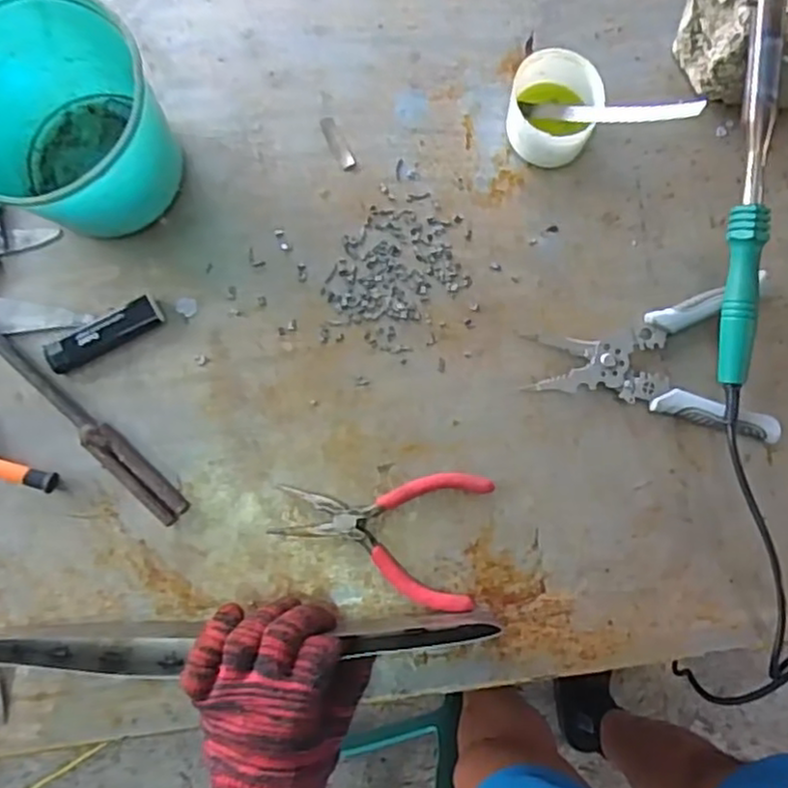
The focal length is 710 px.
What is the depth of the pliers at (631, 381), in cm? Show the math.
Edges: (530, 384), (779, 441)
True size across the view ≈ 19.1 cm
Size in the image = √((779 - 530)² + (441 - 384)²) = 255 px
Depth = focal length · true size / size in the image = 710 · 19.1 / 255 = 53.2 cm
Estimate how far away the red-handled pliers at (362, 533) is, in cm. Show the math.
Edges: (270, 533), (493, 484)
True size across the view ≈ 16.2 cm
Size in the image = √((493 - 270)² + (533 - 484)²) = 228 px
Depth = focal length · true size / size in the image = 710 · 16.2 / 228 = 50.4 cm
